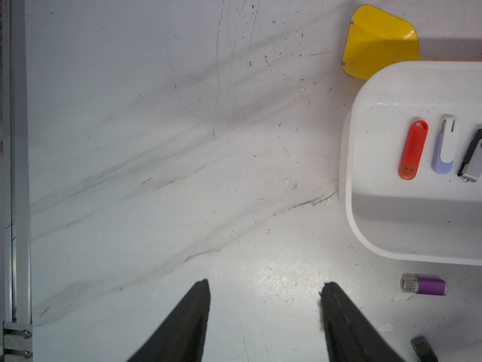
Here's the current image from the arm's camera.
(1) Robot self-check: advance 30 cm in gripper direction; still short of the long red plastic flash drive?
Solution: Nope
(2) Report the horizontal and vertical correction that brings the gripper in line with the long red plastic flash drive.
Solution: 16.7 cm to the right and 0.9 cm up should do it.
